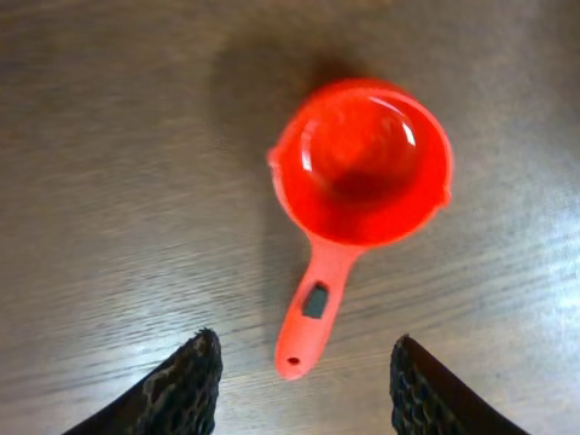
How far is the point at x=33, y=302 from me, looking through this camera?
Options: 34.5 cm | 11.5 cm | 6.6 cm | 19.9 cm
19.9 cm
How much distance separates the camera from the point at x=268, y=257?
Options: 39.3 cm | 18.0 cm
18.0 cm
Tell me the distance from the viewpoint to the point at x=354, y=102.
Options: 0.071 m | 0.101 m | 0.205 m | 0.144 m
0.144 m
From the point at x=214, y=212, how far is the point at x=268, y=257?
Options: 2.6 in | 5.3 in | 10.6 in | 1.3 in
1.3 in
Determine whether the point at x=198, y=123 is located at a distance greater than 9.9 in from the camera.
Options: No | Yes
No
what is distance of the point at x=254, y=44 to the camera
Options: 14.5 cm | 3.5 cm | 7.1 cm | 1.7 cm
14.5 cm
